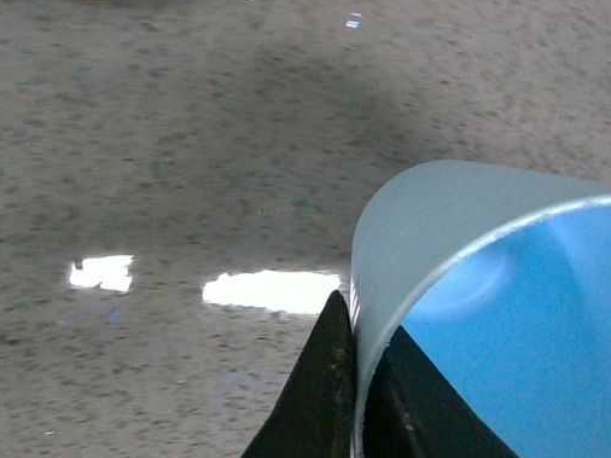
**what is distance of the spot at pixel (302, 357) to the camera**
Roughly 79 mm.

**For this image, determine the depth of the spot at pixel (531, 163).**
Roughly 208 mm.

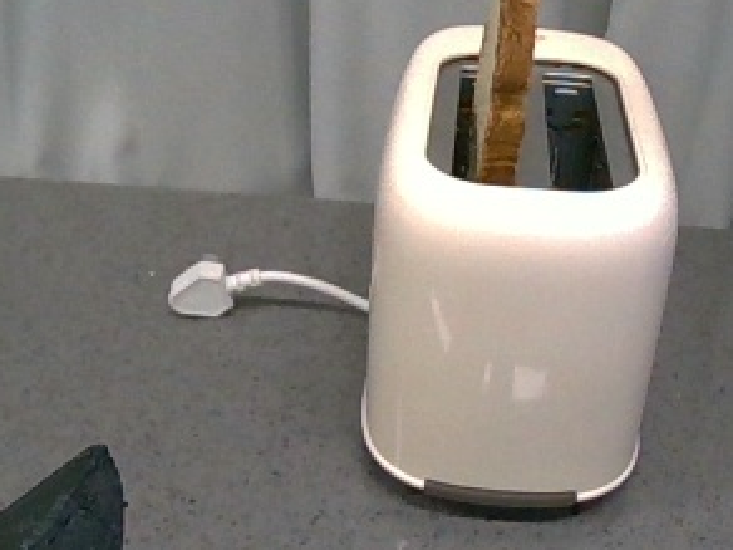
**what is distance of the spot at pixel (571, 71) to the camera**
Roughly 508 mm.

**For this image, determine the depth of the spot at pixel (643, 503).**
Roughly 475 mm.

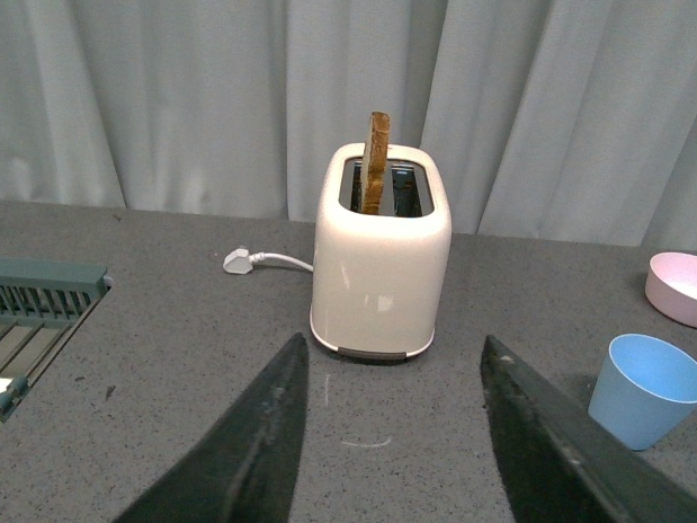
**what is distance of the spot at pixel (687, 143) to the camera**
Roughly 639 mm.

**For this image, determine the depth of the spot at pixel (241, 264).**
Roughly 591 mm.

